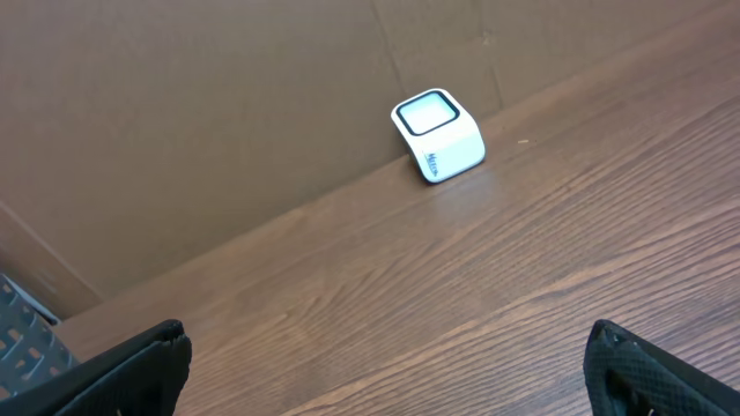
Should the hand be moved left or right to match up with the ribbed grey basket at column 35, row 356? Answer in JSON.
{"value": "left"}

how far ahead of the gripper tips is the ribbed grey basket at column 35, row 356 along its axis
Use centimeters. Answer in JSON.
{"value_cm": 13.5}

